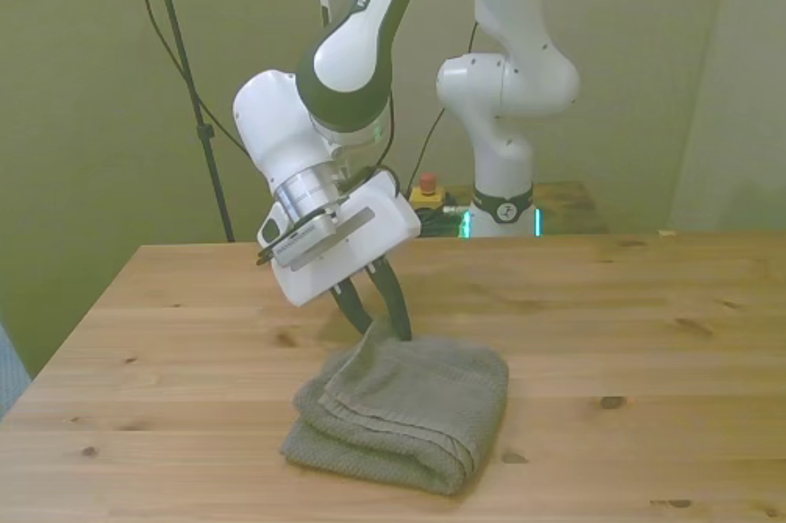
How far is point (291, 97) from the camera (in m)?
0.706
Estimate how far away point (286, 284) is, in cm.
75.6
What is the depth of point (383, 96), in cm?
62.9
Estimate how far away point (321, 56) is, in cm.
61.3
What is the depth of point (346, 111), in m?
0.622
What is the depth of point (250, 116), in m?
0.691
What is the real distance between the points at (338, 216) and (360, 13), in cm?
21.4
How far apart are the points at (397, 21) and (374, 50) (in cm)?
4.8
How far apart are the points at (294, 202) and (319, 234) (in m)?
0.050
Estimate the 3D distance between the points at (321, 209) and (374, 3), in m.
0.224
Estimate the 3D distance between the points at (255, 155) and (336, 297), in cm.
18.9
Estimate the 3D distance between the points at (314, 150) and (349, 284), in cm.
16.2
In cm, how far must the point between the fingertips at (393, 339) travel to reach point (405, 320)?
3.0
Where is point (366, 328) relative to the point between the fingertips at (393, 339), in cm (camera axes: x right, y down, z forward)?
-3.2, -1.3, 0.2
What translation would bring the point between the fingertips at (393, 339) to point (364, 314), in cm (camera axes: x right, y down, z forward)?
-3.4, -2.9, 1.1
